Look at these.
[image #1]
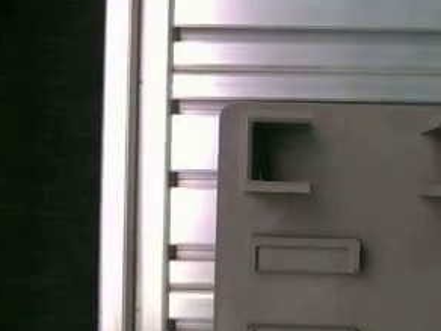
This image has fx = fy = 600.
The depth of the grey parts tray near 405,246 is 31.1 centimeters.
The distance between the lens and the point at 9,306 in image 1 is 120.3 centimeters.
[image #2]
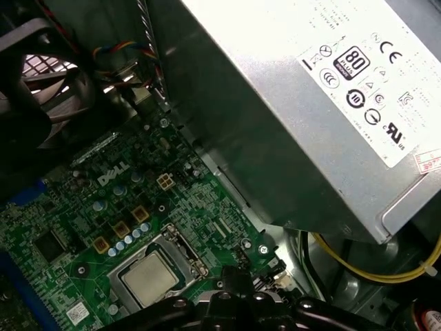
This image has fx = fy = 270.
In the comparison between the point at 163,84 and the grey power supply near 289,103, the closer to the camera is the grey power supply near 289,103.
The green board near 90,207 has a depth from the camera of 21.4 centimeters.
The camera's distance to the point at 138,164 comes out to 22.3 centimeters.
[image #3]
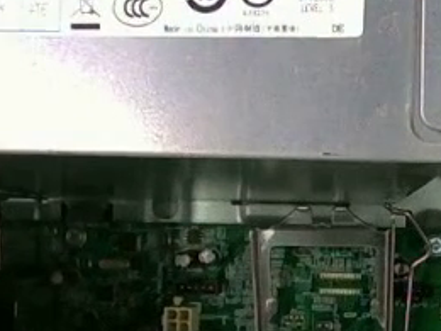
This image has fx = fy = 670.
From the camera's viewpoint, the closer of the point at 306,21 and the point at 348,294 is the point at 306,21.
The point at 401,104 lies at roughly 10.3 centimeters from the camera.
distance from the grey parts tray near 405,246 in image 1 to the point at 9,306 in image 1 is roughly 104.9 centimeters
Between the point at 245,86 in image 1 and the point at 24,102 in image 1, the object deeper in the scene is the point at 24,102 in image 1.
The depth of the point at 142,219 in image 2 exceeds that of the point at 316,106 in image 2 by 11.8 centimeters.
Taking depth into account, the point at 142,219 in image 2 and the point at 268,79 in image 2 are 15.6 centimeters apart.
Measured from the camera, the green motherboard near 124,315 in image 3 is 25.3 centimeters away.
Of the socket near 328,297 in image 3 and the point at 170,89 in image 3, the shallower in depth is the point at 170,89 in image 3.
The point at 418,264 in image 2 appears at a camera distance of 23.5 centimeters.
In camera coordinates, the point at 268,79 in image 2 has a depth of 9.1 centimeters.
